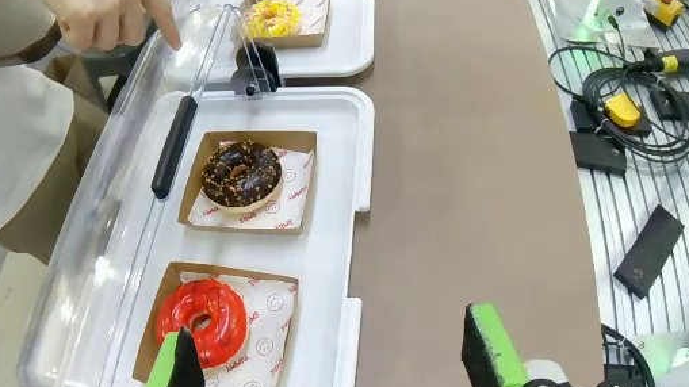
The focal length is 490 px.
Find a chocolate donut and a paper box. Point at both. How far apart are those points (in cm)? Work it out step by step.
Chocolate donut: at (242, 171), depth ≈ 54.8 cm
Paper box: at (284, 214), depth ≈ 53.3 cm
Offset across the image ≈ 6.7 cm
Depth offset = 54.8 − 53.3 = 1.5 cm
Total distance = √(offset across the image² + depth offset²) = √(6.7² + 1.5²) = 6.9 cm
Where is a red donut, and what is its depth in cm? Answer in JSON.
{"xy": [207, 306], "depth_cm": 45.2}
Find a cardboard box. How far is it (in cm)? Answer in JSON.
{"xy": [291, 140], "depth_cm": 57.3}
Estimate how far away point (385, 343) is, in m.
0.456
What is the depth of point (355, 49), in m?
0.682
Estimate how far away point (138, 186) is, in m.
0.568
